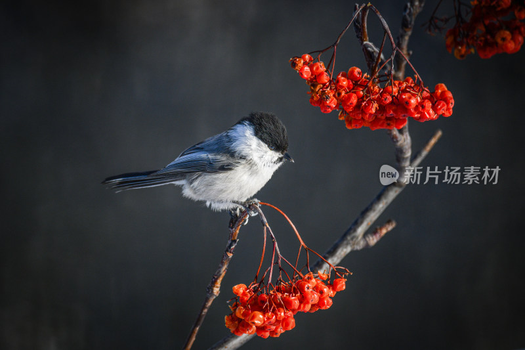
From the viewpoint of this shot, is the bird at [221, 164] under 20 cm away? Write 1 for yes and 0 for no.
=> 0
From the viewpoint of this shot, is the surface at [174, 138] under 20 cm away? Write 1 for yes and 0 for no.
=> 0
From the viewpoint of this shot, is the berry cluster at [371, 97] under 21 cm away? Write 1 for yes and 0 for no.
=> 0
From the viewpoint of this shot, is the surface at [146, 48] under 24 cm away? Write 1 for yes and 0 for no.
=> 0
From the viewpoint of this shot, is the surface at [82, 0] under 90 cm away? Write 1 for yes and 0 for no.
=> 1
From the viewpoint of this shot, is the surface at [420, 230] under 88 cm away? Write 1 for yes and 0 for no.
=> 1
